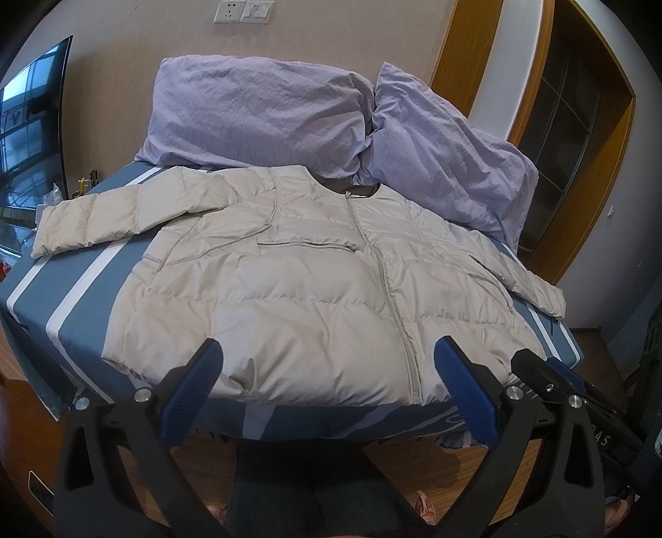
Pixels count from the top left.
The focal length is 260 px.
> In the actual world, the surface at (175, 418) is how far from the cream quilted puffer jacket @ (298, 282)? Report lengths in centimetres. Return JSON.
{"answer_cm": 19.5}
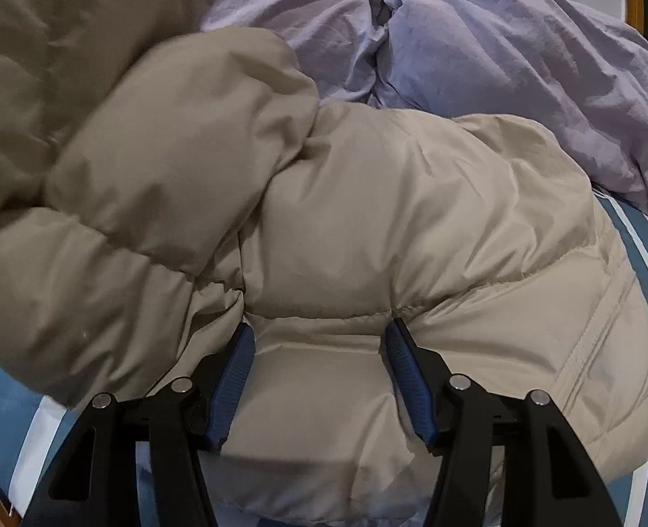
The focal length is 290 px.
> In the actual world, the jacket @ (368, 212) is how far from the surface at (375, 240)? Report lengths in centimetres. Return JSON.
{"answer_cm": 1.1}
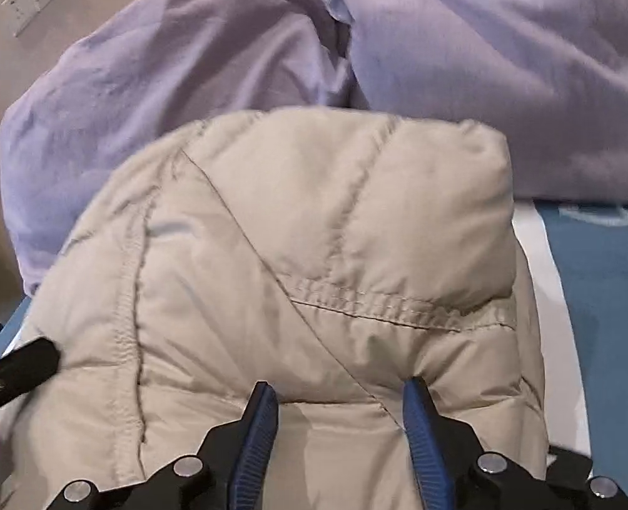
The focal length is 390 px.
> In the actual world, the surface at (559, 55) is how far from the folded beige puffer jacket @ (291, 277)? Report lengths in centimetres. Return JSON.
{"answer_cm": 25.6}
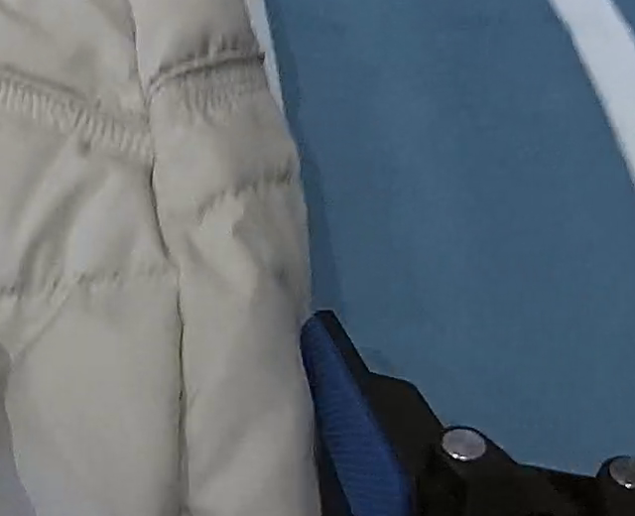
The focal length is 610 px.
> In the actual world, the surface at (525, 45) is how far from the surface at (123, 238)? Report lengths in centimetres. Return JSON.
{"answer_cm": 14.2}
